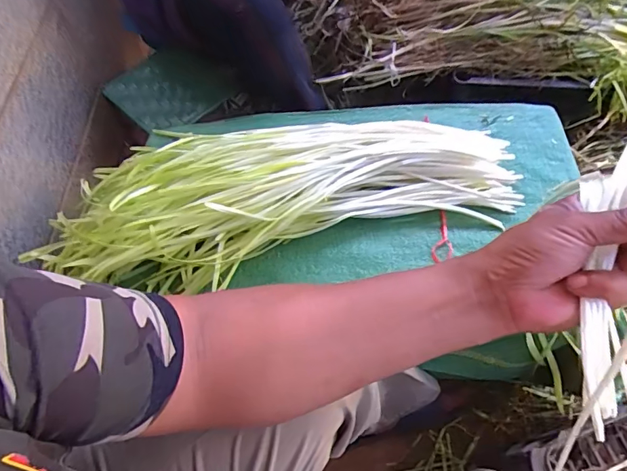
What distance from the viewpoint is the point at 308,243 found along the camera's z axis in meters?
0.63

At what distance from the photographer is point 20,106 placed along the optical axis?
2.669 feet

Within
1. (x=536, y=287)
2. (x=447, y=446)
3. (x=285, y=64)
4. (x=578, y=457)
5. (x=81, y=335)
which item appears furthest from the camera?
(x=285, y=64)

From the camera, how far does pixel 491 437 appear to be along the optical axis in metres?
0.76

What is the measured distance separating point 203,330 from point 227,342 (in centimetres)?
2.1

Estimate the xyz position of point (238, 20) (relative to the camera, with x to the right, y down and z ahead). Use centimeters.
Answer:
(-12.5, -36.1, 77.6)

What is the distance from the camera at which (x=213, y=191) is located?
23.26 inches

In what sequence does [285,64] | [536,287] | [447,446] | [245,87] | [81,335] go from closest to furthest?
[81,335], [536,287], [447,446], [285,64], [245,87]

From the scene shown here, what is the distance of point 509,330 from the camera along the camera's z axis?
0.30 metres

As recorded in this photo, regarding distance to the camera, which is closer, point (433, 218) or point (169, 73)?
point (433, 218)

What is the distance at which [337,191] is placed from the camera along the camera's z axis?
617 millimetres

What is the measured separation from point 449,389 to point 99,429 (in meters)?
0.65

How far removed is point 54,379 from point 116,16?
1126 millimetres

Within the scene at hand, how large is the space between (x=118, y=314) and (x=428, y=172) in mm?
454

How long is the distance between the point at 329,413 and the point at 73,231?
42.9cm

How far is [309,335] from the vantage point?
32.2 centimetres

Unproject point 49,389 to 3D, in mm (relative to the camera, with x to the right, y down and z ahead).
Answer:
(-139, 81, 243)

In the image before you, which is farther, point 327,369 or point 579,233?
point 327,369

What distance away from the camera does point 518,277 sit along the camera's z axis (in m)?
0.29

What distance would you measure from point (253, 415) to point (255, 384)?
0.03 meters

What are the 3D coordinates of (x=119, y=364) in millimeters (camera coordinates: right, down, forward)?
(-115, 77, 274)

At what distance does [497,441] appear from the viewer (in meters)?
0.76
